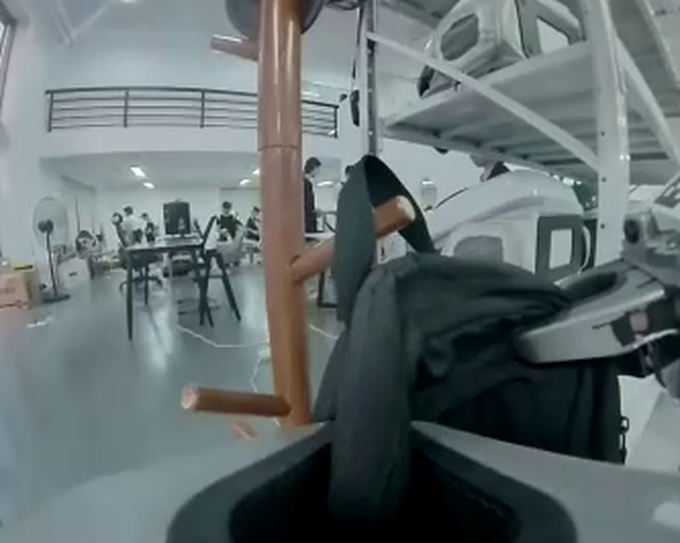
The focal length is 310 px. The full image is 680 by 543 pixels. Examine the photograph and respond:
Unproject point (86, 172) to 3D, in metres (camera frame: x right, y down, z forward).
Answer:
(-4.428, -1.712, 4.476)

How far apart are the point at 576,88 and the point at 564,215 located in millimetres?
263

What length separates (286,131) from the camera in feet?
0.677

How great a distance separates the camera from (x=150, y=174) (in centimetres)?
498.1

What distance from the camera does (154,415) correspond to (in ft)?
4.534

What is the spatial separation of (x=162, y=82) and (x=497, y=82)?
20.693 ft

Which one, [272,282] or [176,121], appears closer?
[272,282]

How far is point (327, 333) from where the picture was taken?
7.838 feet

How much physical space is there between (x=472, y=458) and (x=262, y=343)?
7.473ft

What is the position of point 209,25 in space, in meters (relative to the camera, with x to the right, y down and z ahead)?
(-2.383, -4.344, 4.447)

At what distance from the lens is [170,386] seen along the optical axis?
1.645m

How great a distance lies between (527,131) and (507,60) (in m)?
0.410

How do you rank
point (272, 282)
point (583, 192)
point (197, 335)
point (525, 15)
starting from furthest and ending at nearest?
point (197, 335) > point (583, 192) > point (525, 15) > point (272, 282)

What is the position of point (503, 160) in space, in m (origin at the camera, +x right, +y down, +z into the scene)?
(0.622, -0.432, 1.053)

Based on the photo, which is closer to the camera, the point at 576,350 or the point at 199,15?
the point at 576,350

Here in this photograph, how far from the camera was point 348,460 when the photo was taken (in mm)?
91

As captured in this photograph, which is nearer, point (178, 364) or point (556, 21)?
point (556, 21)

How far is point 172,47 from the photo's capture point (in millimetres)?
4553

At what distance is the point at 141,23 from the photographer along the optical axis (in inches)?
158.65

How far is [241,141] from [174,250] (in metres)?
3.577

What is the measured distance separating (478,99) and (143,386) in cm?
209.9

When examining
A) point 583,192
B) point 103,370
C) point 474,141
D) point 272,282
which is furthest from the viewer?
point 103,370

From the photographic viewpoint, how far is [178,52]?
15.191 ft
